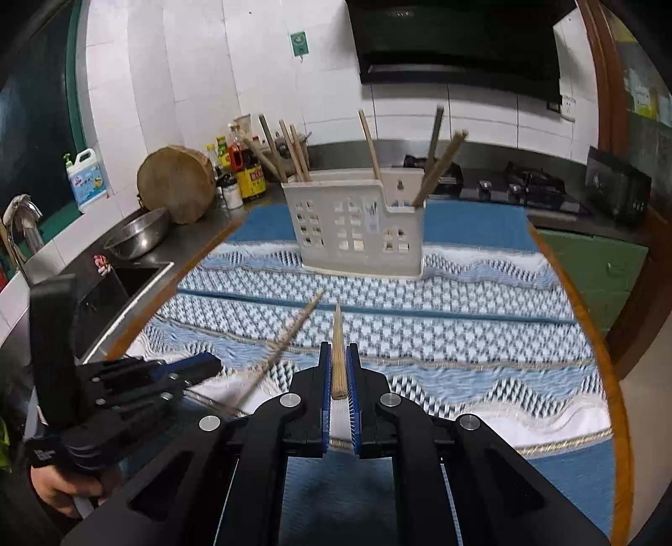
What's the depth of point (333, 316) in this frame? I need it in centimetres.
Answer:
Looks like 32.8 centimetres.
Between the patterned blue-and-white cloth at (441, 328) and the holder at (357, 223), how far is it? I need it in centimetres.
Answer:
Roughly 16.8 centimetres in a straight line.
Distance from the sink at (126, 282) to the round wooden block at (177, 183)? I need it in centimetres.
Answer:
They're about 38.0 centimetres apart.
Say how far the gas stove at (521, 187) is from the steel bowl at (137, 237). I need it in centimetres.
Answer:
Around 129.0 centimetres, point to point.
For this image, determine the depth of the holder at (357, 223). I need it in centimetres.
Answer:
32.7 centimetres from the camera.
